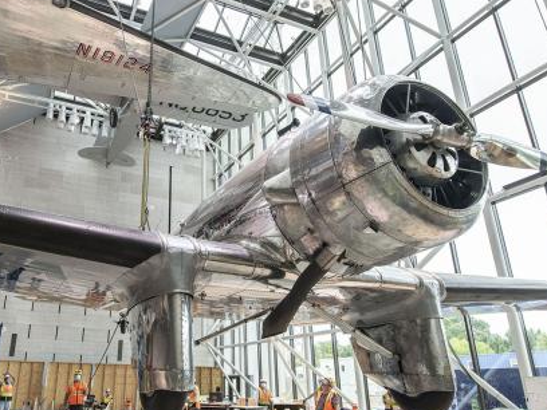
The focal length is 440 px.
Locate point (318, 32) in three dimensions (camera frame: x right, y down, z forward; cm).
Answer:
(158, -722, 1965)

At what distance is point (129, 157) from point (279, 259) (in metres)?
20.4

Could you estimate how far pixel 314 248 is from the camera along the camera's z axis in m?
3.95

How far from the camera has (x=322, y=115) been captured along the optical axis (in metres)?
4.08

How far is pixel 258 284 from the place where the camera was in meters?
4.52

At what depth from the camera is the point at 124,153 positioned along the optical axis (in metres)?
22.9

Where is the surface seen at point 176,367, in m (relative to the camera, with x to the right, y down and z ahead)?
(-0.80, 1.32, 3.41)

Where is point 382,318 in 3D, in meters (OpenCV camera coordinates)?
(1.19, 1.35, 5.55)

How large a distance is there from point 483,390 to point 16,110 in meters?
22.3

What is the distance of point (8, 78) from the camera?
18.2 ft

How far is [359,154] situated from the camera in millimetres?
3618

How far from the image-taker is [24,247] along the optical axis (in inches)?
128

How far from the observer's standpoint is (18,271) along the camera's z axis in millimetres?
4036

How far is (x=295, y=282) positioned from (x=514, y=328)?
974cm

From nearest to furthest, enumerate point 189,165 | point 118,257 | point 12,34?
1. point 118,257
2. point 12,34
3. point 189,165

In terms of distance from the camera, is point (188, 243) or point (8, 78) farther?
point (8, 78)

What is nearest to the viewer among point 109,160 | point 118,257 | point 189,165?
point 118,257

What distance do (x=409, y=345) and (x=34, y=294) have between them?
14.8 feet

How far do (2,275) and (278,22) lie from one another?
17.1 meters

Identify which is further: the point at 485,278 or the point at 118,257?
the point at 485,278

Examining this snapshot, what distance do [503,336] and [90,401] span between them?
1466cm

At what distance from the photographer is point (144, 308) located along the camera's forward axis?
374cm

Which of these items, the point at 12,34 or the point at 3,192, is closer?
the point at 12,34
